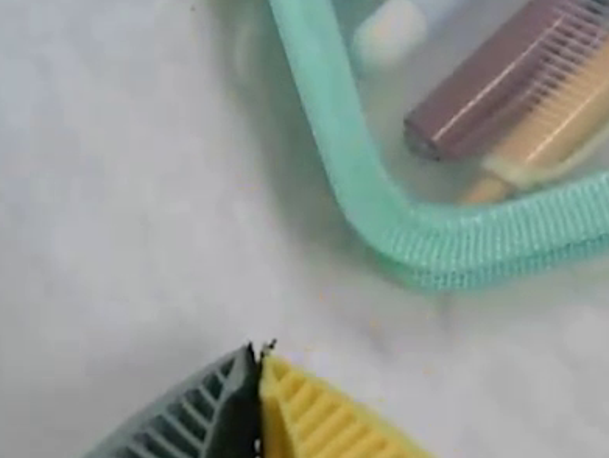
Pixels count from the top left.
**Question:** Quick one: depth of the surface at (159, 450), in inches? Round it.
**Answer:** 4

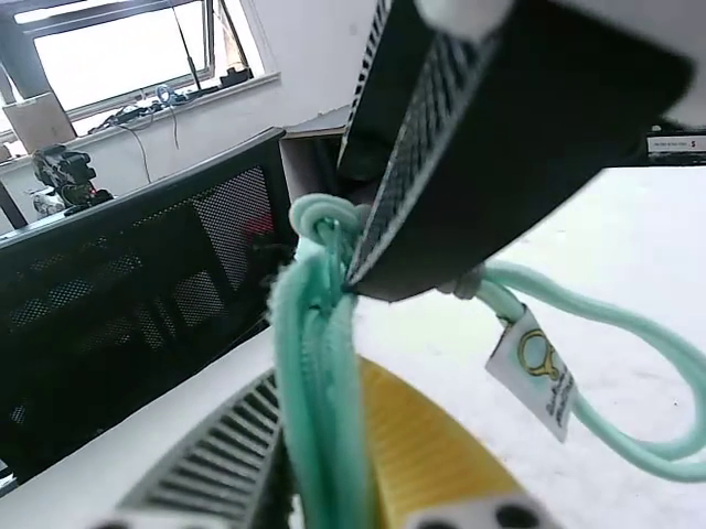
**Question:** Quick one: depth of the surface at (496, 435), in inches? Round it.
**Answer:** 13

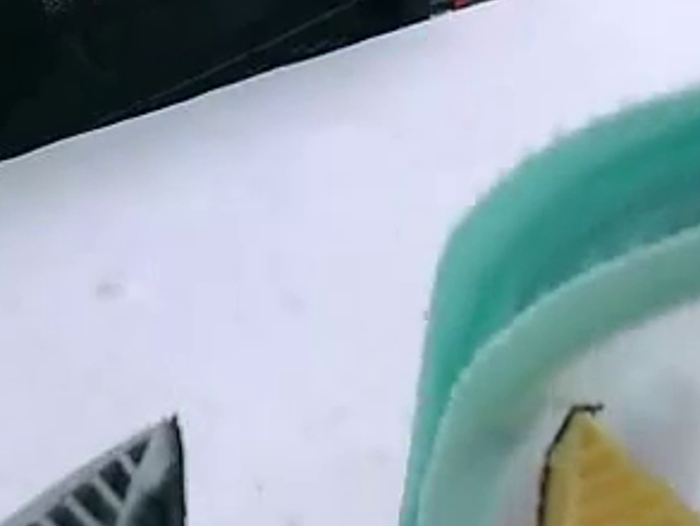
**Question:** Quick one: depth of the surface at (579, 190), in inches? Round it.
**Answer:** 6

